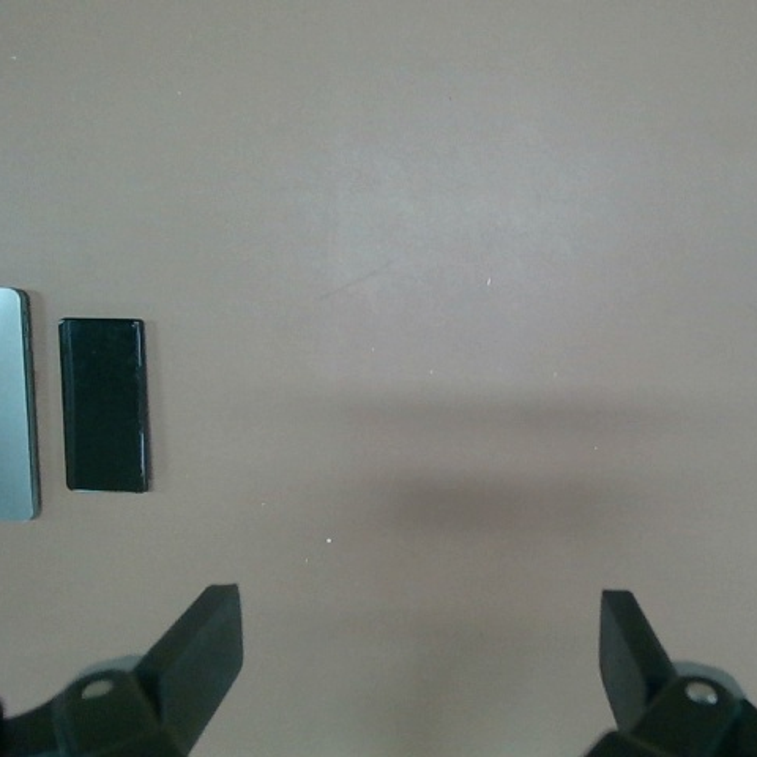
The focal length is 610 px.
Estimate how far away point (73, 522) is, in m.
0.56
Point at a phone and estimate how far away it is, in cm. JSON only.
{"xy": [104, 379], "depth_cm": 54.2}
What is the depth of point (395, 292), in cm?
53.6
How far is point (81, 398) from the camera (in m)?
0.54
